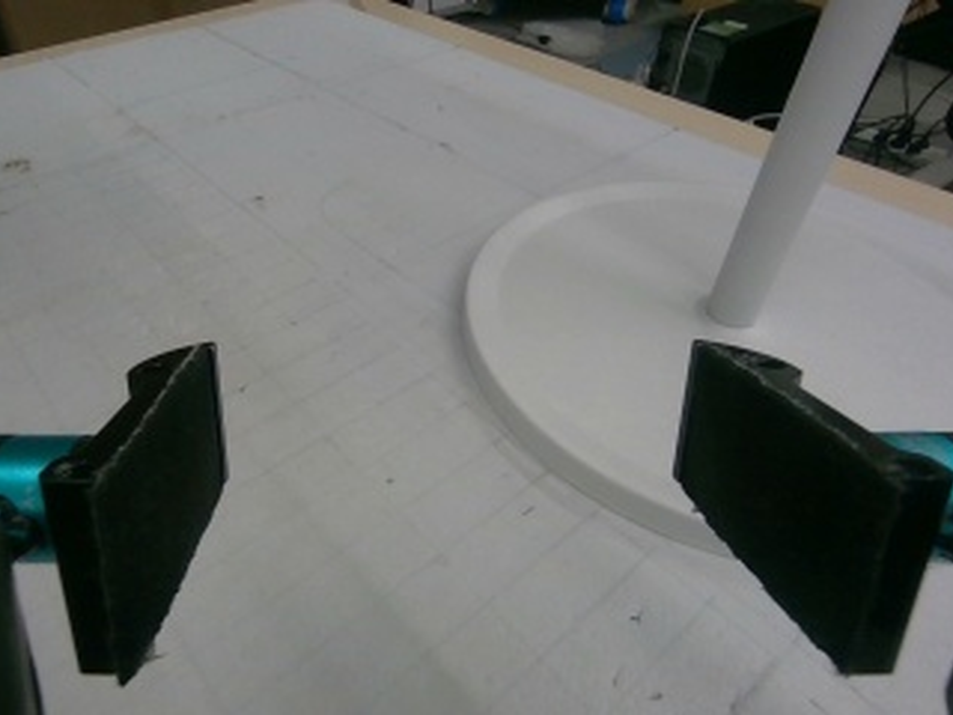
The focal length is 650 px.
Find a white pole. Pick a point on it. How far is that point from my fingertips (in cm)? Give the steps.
Where the fingertips would meet: pixel (433, 406), depth: about 11.2 cm
White pole: pixel (817, 93), depth: about 18.9 cm
Forward = object depth - fingertip depth = 18.9 - 11.2 = 7.7 cm
Right of the fingertips: about 12.0 cm
Down from the fingertips: about -8.7 cm
Distance = sqrt(forward^2 + right^2 + down^2) = sqrt(7.7^2 + 12.0^2 + (-8.7)^2) = 16.7 cm
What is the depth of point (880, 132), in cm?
188.2
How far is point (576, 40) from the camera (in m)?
2.342
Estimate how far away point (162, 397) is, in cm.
8.5
